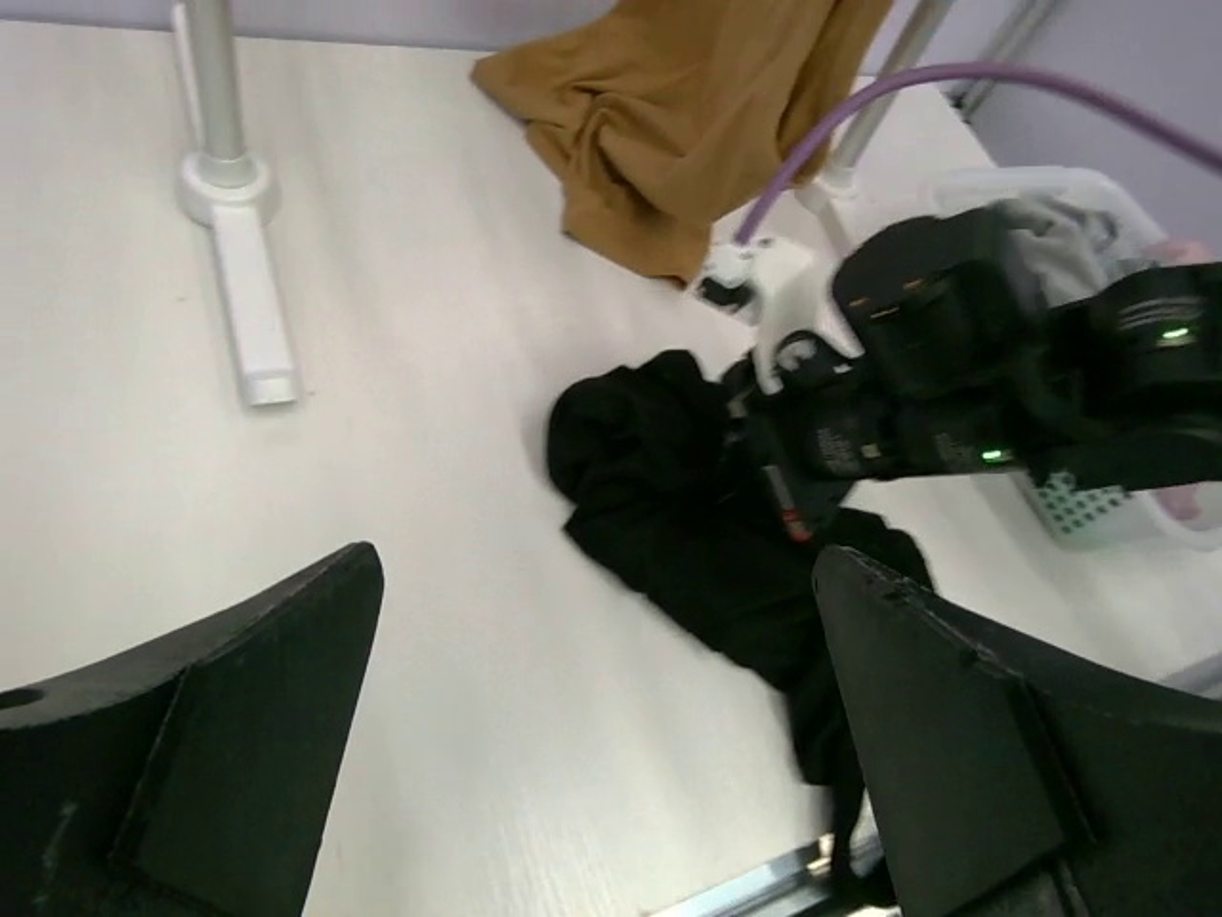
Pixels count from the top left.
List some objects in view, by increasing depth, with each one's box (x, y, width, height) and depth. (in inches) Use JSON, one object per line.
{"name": "white metal stand", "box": [174, 0, 126, 405], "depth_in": 19.4}
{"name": "brown cloth", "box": [474, 0, 418, 281], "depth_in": 24.2}
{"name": "white metal stand", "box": [794, 0, 161, 254], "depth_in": 27.9}

